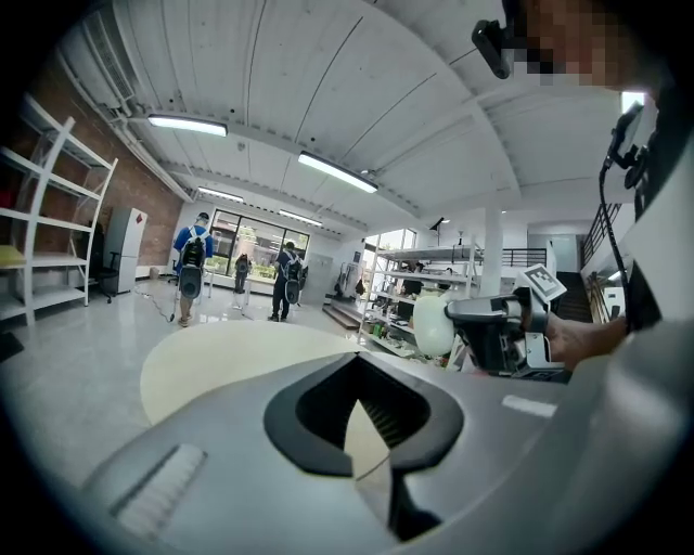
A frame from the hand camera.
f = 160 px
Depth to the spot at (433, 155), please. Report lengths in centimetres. 175.0
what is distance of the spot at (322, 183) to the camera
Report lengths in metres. 3.045
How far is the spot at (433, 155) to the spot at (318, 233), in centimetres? 425.1
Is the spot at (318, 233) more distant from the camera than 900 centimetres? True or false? False.
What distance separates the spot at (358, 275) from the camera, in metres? 5.645
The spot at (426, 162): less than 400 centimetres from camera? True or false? True.
